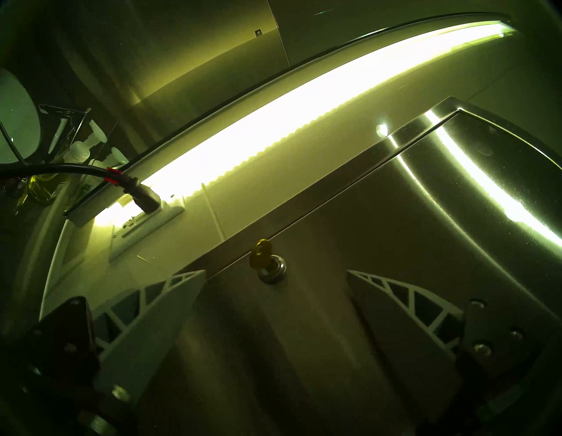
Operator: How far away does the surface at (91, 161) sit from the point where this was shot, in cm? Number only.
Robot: 37.0
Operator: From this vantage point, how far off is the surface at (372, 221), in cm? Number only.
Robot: 15.2
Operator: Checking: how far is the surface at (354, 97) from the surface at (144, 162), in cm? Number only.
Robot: 30.3
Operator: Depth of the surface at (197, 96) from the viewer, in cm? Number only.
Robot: 79.9
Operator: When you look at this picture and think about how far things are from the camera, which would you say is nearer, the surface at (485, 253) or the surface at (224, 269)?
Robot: surface at (485, 253)
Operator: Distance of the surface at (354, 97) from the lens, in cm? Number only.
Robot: 28.9
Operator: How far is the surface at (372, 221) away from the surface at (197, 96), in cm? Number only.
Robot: 89.0
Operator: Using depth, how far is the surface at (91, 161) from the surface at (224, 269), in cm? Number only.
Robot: 41.3
